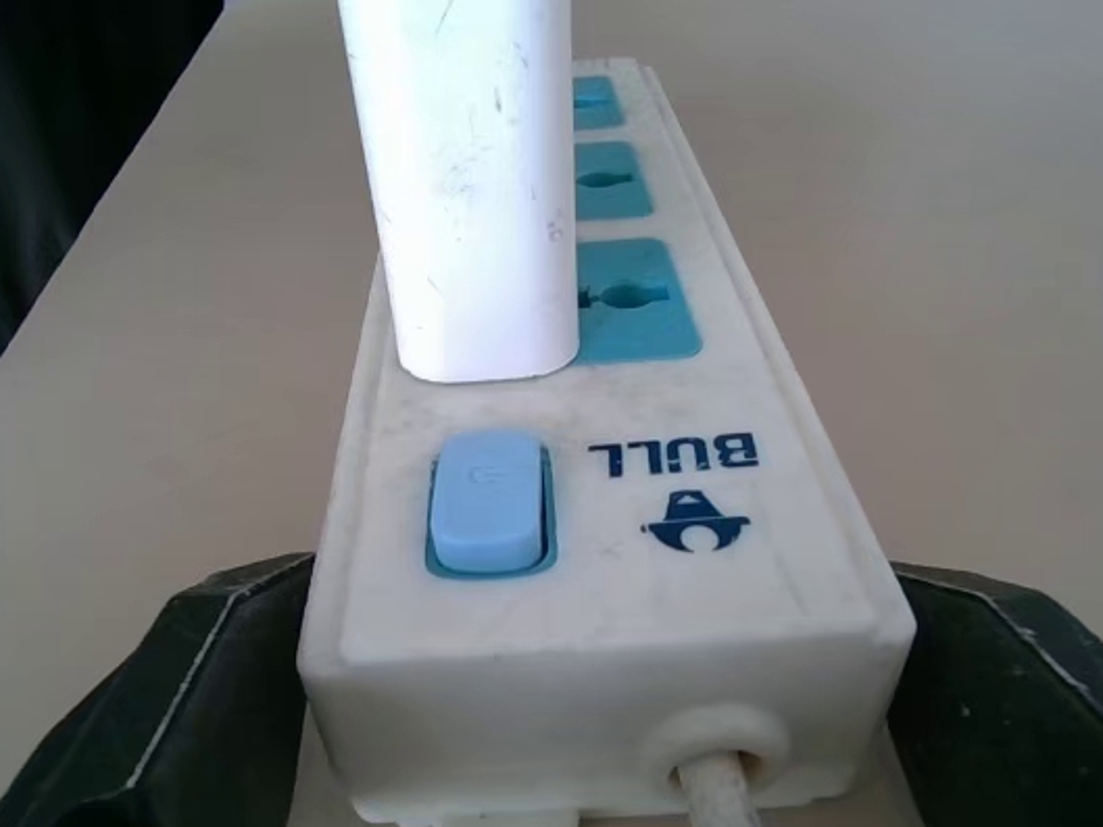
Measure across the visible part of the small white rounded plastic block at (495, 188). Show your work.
True size ≈ 2.1 cm
Edge pixels: (371, 192), (573, 186)
Size in the image = √((573 − 371)² + (192 − 186)²) = 202 px
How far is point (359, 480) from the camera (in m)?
0.09
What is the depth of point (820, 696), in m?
0.07
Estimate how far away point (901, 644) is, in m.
0.07
